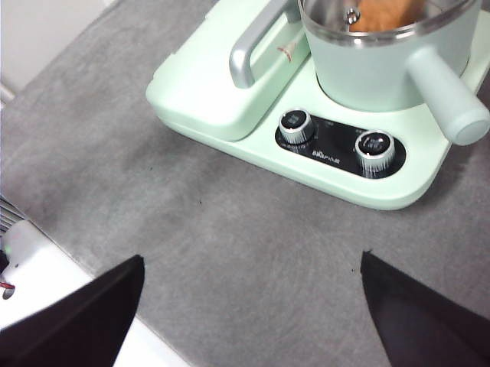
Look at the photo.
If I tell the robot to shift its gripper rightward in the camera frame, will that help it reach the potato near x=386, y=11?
yes

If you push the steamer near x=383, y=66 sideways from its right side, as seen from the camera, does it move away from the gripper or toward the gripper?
toward the gripper

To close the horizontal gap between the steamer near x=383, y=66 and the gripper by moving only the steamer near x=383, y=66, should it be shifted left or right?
left

